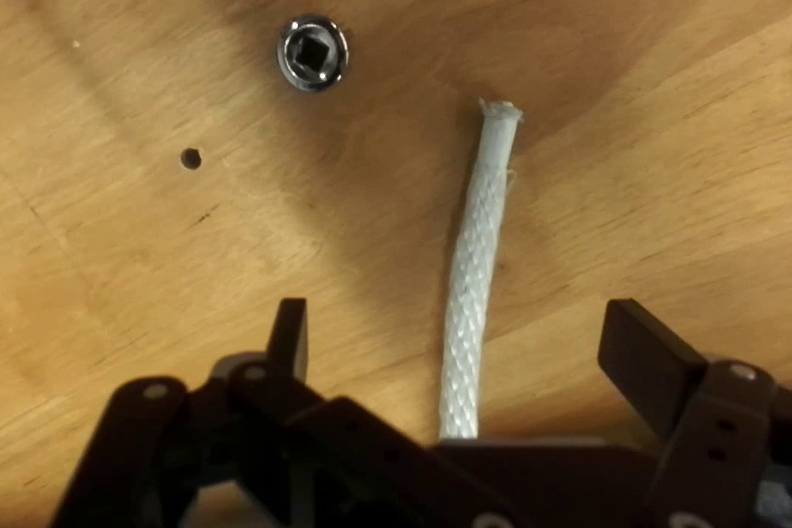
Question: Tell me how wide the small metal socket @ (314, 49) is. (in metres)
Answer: 0.027 m.

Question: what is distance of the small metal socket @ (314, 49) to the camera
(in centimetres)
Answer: 21.1 cm.

